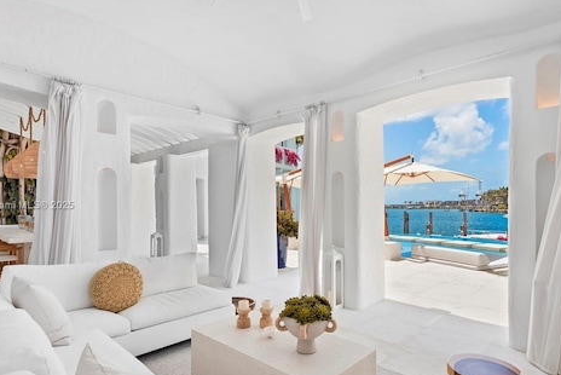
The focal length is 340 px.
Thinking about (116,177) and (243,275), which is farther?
(243,275)

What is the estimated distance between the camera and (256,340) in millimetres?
2225

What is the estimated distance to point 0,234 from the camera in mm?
4309

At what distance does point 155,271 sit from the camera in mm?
3350

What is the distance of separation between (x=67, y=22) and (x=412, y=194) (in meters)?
21.1

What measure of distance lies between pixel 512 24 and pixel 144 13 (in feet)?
11.7

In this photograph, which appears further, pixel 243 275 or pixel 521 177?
pixel 243 275

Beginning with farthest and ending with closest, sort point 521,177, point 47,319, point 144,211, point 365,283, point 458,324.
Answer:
point 144,211, point 365,283, point 458,324, point 521,177, point 47,319

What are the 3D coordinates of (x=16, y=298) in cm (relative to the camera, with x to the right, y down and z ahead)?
(-170, 73, 232)

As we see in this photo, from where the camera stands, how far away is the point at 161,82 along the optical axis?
15.2 ft

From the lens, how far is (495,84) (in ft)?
10.7

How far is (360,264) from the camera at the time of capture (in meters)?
4.13

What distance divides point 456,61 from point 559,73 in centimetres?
88

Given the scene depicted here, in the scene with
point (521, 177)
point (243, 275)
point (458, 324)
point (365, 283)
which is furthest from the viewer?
point (243, 275)

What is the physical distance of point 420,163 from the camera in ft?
25.4

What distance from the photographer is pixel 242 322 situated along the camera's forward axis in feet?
8.05

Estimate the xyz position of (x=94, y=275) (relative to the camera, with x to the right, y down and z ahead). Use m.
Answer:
(-1.57, 0.76, 3.01)

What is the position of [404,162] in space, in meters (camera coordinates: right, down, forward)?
(2.74, -0.53, 7.35)

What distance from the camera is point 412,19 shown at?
318cm

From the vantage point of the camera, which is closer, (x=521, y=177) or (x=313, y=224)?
(x=521, y=177)

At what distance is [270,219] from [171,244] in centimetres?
269

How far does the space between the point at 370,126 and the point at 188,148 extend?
3.55 metres

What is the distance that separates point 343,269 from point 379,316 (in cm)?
71
